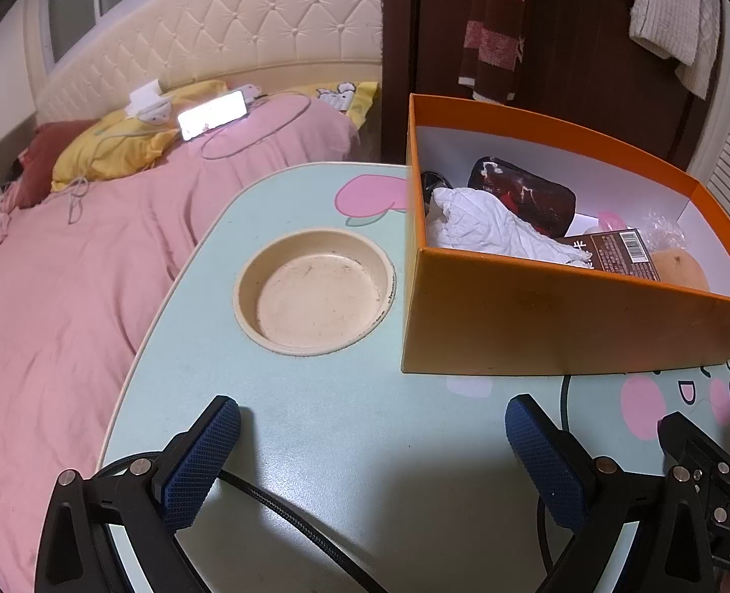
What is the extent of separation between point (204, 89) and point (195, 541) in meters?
0.831

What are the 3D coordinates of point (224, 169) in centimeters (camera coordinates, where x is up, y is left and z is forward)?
(19.1, 21.0, 40.9)

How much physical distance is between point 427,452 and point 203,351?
0.105m

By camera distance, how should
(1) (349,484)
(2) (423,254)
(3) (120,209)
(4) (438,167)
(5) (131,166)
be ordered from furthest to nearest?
(5) (131,166)
(3) (120,209)
(4) (438,167)
(1) (349,484)
(2) (423,254)

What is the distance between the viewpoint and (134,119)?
0.458 meters

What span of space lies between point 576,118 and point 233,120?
2.428 feet

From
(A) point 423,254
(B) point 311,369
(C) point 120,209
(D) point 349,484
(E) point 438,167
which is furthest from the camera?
(C) point 120,209

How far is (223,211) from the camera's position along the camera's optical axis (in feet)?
0.659

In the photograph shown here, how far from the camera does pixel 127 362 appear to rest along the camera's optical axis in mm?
215

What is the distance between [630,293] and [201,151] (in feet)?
2.097

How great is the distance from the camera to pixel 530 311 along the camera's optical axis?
0.268 ft

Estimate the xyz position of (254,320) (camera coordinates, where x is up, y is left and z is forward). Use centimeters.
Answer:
(-1.1, 5.2, 14.2)

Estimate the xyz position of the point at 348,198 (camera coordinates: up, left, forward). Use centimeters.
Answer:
(6.3, 1.1, 19.6)

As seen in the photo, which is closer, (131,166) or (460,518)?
(460,518)

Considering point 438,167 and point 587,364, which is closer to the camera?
point 587,364

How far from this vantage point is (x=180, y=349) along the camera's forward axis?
0.130 metres

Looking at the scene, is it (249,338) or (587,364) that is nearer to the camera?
(587,364)

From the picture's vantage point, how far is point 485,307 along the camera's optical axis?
3.27 inches

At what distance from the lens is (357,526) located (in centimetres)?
8.4

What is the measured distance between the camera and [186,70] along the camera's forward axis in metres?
0.600

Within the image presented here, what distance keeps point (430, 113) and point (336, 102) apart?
0.502 m

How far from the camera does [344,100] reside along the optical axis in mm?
556

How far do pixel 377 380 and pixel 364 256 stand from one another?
2.65 inches
